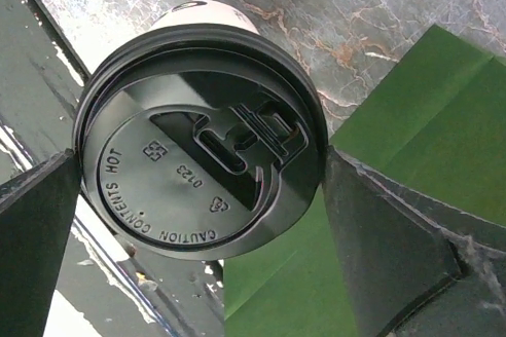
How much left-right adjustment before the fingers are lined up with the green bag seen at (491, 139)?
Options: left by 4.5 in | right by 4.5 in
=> right by 4.5 in
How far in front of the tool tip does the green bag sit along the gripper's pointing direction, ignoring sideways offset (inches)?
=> 0.7 in.
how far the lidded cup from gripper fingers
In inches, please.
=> 0.3 in.
